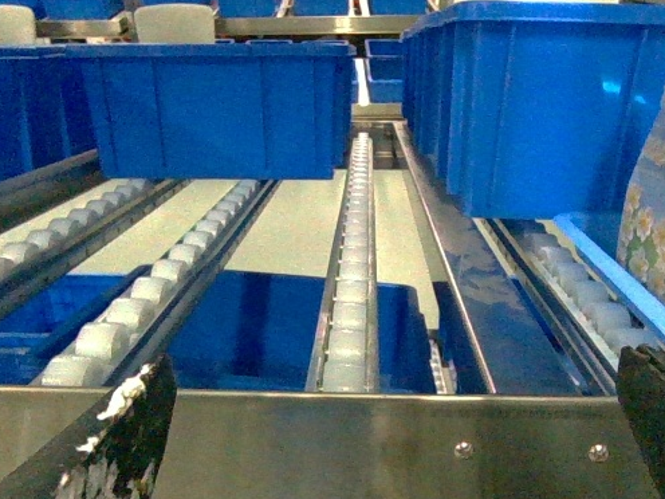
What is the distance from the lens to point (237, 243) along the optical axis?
0.59 meters

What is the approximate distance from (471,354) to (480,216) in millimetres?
207

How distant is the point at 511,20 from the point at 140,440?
1.290 ft

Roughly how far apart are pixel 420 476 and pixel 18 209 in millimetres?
546

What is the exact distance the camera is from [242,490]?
0.740 ft

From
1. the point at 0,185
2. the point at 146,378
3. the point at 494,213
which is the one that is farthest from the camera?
the point at 0,185

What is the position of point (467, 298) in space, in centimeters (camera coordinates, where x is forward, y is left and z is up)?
(32.1, -8.1, -2.9)

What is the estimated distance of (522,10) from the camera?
1.259 feet

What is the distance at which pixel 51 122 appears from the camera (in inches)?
27.56

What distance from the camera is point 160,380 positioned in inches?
3.68

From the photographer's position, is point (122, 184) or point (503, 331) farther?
point (122, 184)

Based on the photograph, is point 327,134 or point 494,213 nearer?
point 494,213

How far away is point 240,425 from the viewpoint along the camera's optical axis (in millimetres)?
228

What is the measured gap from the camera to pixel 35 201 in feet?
2.05

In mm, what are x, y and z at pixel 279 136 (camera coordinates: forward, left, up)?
(691, 67, 146)

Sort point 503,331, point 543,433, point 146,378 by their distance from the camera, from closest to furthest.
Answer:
point 146,378, point 543,433, point 503,331

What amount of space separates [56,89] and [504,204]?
585mm

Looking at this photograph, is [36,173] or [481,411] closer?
[481,411]

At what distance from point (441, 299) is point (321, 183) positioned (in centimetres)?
53.9

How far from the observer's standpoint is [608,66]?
39.9 cm

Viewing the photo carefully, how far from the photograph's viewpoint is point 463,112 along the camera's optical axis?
0.44 meters

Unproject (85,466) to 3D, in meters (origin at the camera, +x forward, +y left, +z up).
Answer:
(0.073, 0.033, -0.029)

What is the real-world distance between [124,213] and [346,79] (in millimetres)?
333
